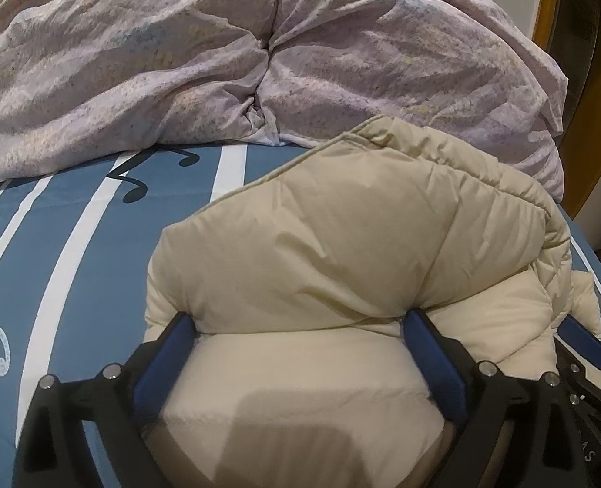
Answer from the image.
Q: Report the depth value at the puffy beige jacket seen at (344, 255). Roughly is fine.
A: 0.09 meters from the camera.
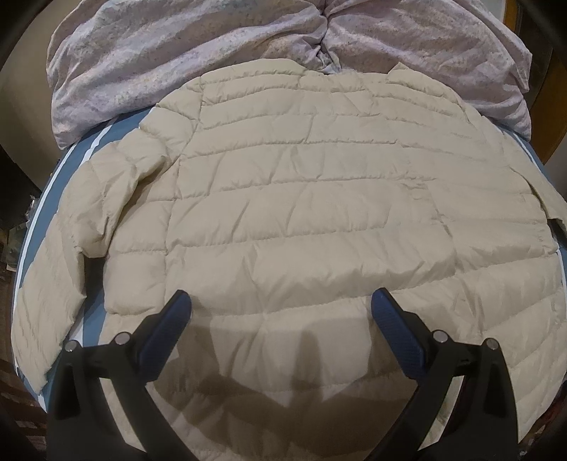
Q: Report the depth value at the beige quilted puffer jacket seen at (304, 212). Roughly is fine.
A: 0.14 meters from the camera.
